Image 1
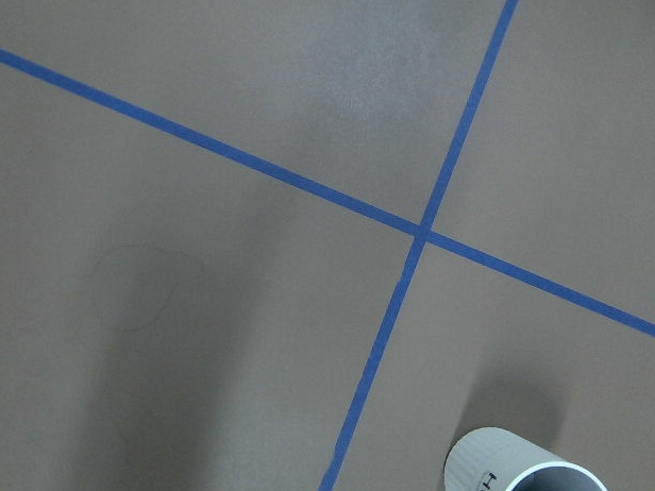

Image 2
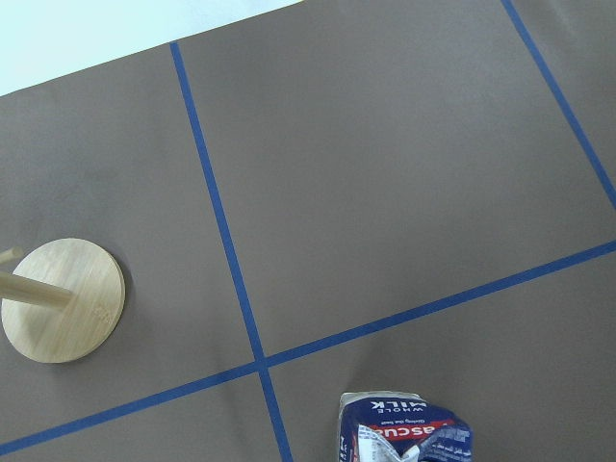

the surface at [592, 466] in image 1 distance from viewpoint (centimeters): 40.6
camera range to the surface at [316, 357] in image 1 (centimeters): 38.9
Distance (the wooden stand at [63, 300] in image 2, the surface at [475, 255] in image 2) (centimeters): 42.1
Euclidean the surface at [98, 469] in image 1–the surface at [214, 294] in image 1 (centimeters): 15.4
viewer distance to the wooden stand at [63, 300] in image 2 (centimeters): 44.8
